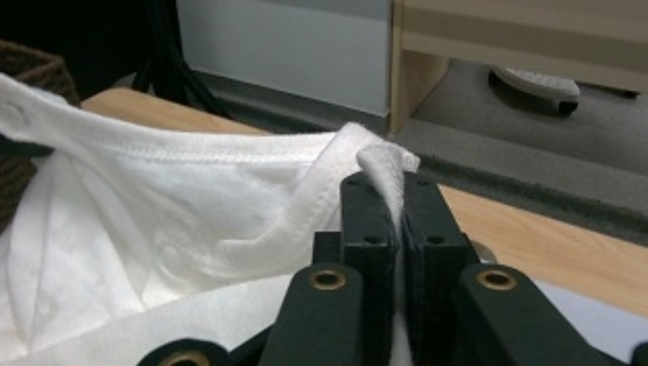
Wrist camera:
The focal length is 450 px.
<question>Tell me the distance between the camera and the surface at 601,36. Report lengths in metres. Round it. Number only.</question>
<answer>1.1</answer>
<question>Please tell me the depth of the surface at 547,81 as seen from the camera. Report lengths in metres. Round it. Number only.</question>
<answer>1.6</answer>
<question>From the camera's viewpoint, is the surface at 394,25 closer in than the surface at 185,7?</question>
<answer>yep</answer>
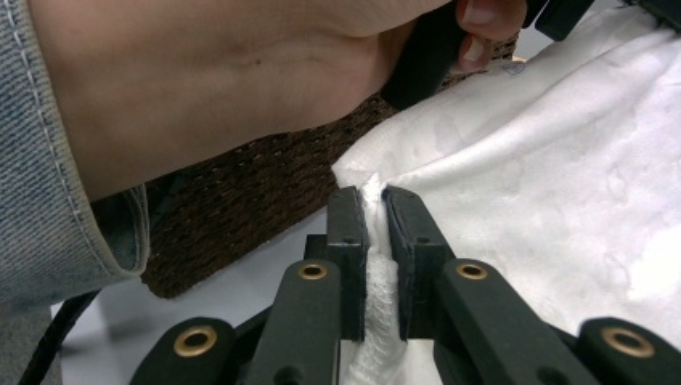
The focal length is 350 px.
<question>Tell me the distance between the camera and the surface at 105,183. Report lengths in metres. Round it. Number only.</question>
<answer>0.1</answer>
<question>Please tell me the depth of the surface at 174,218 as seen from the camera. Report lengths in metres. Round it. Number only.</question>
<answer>0.2</answer>
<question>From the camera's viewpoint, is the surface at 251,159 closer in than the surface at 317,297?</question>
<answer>nope</answer>
